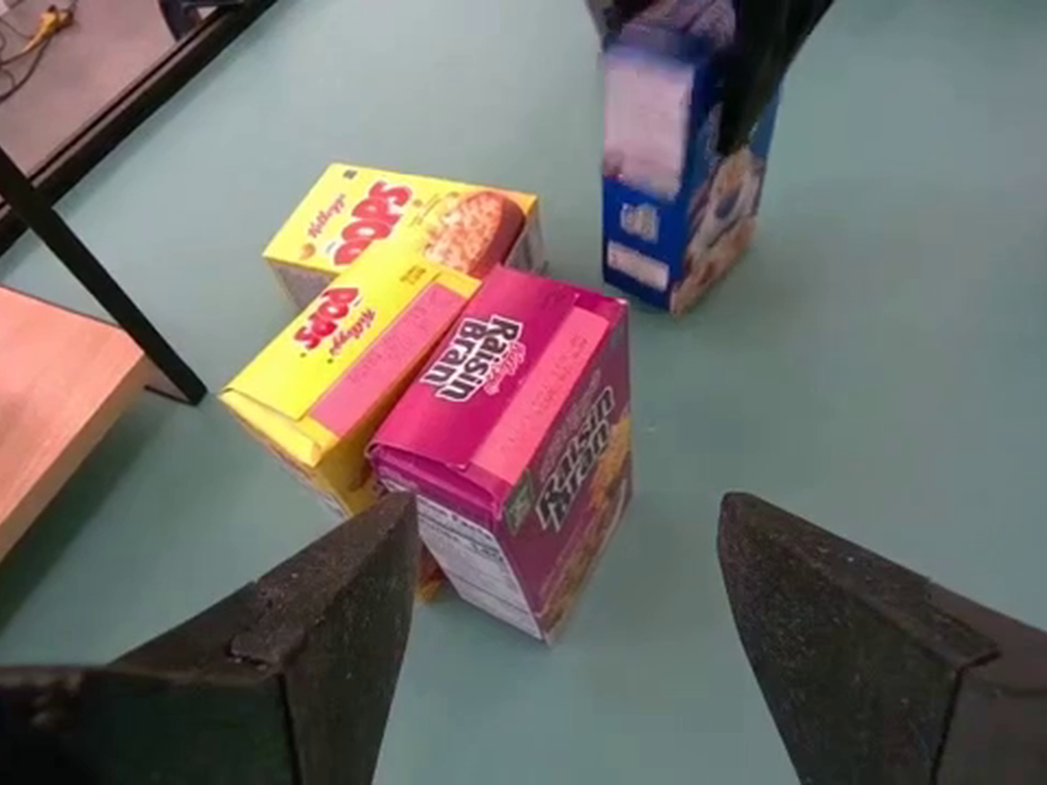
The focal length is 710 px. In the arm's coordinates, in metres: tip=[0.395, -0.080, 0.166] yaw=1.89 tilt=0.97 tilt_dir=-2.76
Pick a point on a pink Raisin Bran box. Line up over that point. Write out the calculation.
Pink Raisin Bran box: at (502, 439)
Where the gripper would land: (581, 735)
Gap right in the image ≈ -0.015 m
Gap up in the image ≈ 0.046 m
Image right, in the arm's axes = (cos(yaw), sin(yaw)) = (cos(1.89), sin(1.89)) = (-0.314, 0.949)
Image up, in the arm's axes = (-sin(yaw), cos(yaw)) = (-0.949, -0.314)
Move = gap right · image right + gap up · image up = -0.015 · (-0.314, 0.949) + 0.046 · (-0.949, -0.314) = (-0.039, -0.029) m
Target = tip + move = (0.395, -0.080) + (-0.039, -0.029) = (0.356, -0.109) m
Length of the move = √((-0.039)² + (-0.029)²) = 0.049 m
Lined up before moving (within 0.02 m)? 0.049 ≥ 0.02, so no
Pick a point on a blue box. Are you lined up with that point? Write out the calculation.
Blue box: at (681, 192)
Where the gripper would land: (581, 735)
Gap right in the image ≈ 0.053 m
Gap up in the image ≈ 0.182 m
Image right, in the arm's axes = (cos(yaw), sin(yaw)) = (cos(1.89), sin(1.89)) = (-0.314, 0.949)
Image up, in the arm's axes = (-sin(yaw), cos(yaw)) = (-0.949, -0.314)
Move = gap right · image right + gap up · image up = 0.053 · (-0.314, 0.949) + 0.182 · (-0.949, -0.314) = (-0.189, -0.007) m
Target = tip + move = (0.395, -0.080) + (-0.189, -0.007) = (0.206, -0.087) m
Length of the move = √((-0.189)² + (-0.007)²) = 0.189 m
Lined up (within 0.02 m)? 0.189 ≥ 0.02, so no
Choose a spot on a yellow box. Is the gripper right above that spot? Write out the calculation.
Yellow box: at (371, 214)
Where the gripper would land: (581, 735)
Gap right in the image ≈ -0.088 m
Gap up in the image ≈ 0.231 m
Image right, in the arm's axes = (cos(yaw), sin(yaw)) = (cos(1.89), sin(1.89)) = (-0.314, 0.949)
Image up, in the arm's axes = (-sin(yaw), cos(yaw)) = (-0.949, -0.314)
Move = gap right · image right + gap up · image up = -0.088 · (-0.314, 0.949) + 0.231 · (-0.949, -0.314) = (-0.192, -0.156) m
Target = tip + move = (0.395, -0.080) + (-0.192, -0.156) = (0.203, -0.236) m
Length of the move = √((-0.192)² + (-0.156)²) = 0.247 m
Lined up (within 0.02 m)? 0.247 ≥ 0.02, so no
